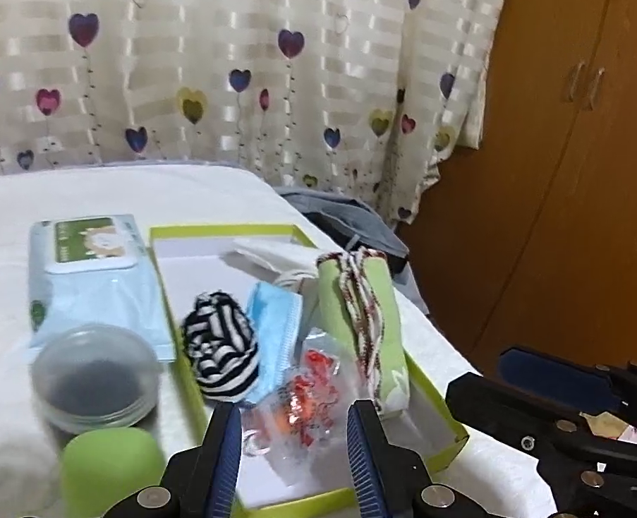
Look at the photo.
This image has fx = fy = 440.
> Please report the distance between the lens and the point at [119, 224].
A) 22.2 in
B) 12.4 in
B)
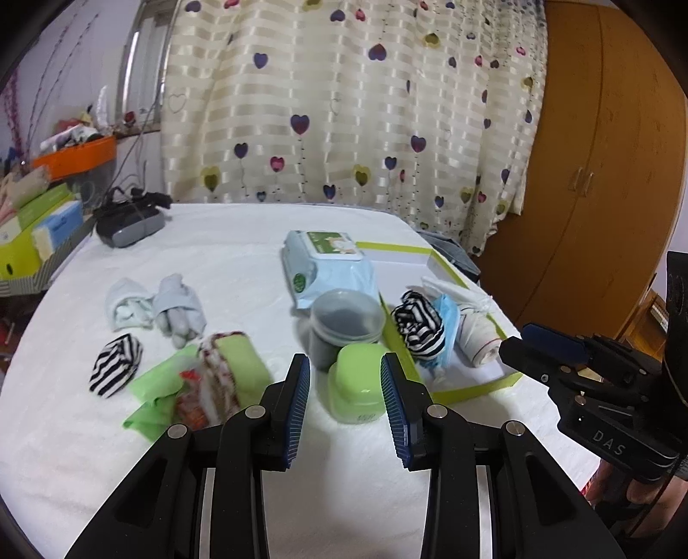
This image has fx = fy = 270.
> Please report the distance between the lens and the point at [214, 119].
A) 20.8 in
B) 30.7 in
A)
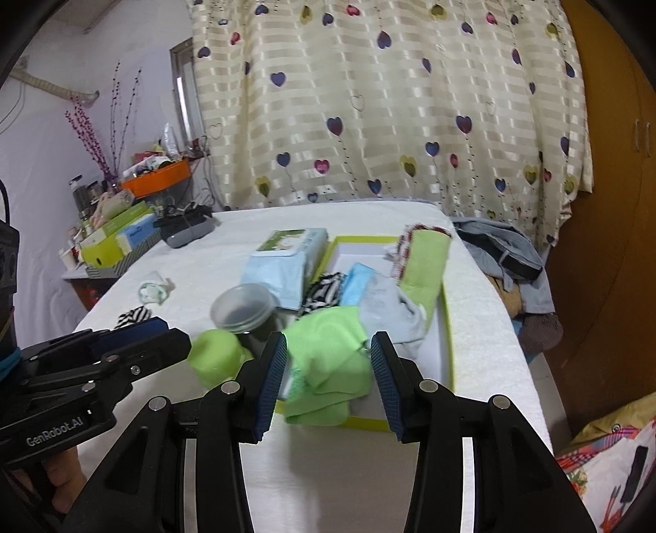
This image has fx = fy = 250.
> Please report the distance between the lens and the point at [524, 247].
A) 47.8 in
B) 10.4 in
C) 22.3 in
C)
